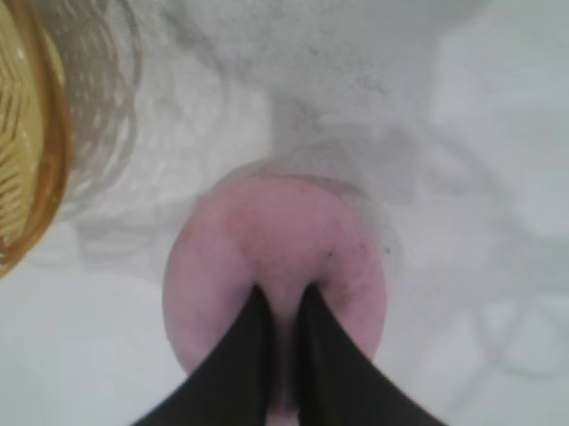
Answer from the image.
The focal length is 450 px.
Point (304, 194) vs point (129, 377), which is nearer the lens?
point (304, 194)
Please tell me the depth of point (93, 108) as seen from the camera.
13.3 cm
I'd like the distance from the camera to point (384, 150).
13.2 cm
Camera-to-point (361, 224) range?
14.0 cm
